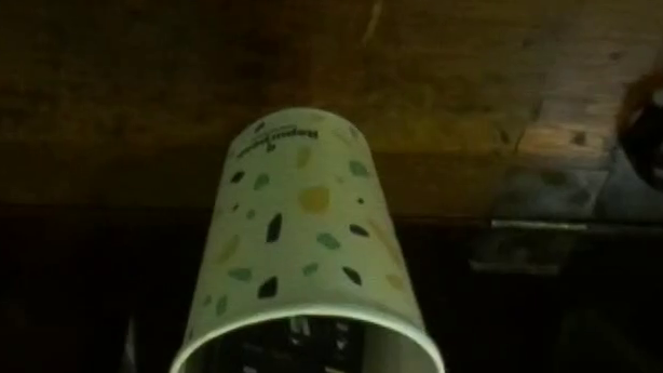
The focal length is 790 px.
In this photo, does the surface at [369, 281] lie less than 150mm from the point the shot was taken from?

Nope

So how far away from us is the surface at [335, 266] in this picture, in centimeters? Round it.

Approx. 24cm

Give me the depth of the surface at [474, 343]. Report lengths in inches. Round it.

Approx. 17in

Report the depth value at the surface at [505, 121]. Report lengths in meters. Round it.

Approx. 0.33m

